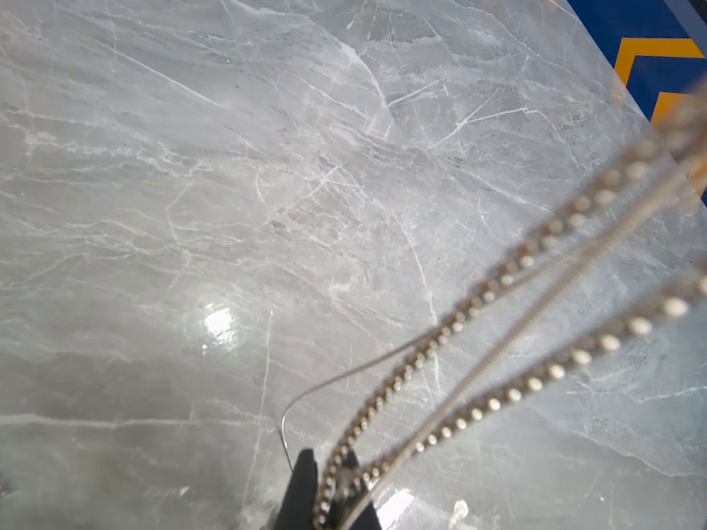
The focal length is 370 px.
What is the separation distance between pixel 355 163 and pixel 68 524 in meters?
0.196

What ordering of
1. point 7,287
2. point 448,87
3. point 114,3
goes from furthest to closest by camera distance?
point 448,87 > point 114,3 > point 7,287

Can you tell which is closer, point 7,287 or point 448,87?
point 7,287

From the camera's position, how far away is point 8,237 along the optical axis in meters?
0.132

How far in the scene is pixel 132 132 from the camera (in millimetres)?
167

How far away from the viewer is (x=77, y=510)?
4.67 inches

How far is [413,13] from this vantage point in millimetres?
308

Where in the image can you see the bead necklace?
(460, 327)

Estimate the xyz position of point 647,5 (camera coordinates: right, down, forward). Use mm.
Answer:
(363, -303, 485)

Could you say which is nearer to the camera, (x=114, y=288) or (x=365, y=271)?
(x=114, y=288)

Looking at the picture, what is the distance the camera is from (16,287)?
0.128 m

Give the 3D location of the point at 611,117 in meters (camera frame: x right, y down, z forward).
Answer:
(0.271, -0.146, 0.412)

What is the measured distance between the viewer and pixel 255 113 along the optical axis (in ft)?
0.662

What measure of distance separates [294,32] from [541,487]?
29.0cm

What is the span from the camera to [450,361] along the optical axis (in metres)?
0.209

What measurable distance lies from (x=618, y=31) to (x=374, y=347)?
22.51 inches

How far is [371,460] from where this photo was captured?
171 mm

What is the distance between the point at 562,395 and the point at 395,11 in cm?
28.5
